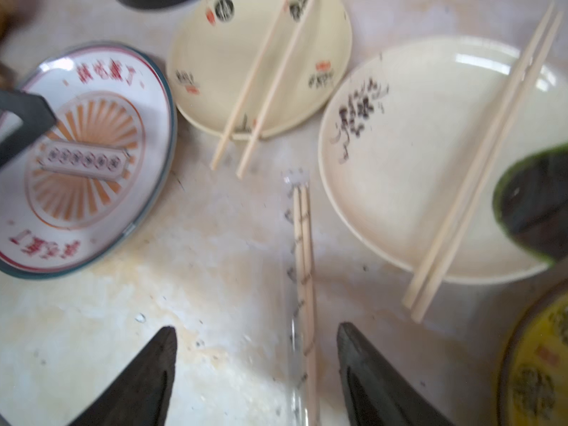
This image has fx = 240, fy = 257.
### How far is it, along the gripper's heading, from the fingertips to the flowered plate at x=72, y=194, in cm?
13 cm

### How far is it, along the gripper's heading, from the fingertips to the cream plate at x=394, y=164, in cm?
10 cm

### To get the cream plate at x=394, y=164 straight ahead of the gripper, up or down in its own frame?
Up

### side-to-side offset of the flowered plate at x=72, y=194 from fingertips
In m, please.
Left: 0.16 m

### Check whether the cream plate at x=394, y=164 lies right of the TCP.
Yep

